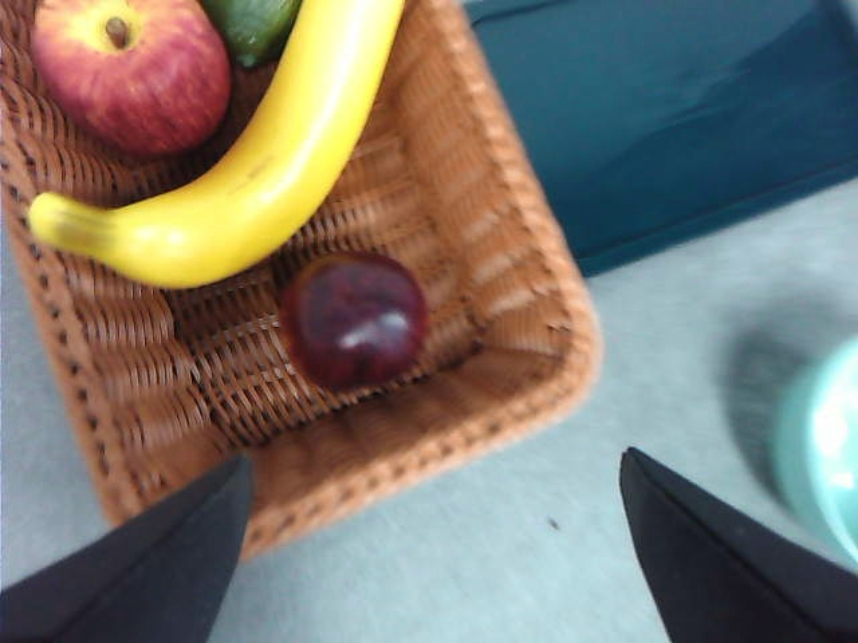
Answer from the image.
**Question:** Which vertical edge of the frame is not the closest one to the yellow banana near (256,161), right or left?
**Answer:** right

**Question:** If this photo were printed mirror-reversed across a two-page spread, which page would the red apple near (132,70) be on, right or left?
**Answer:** right

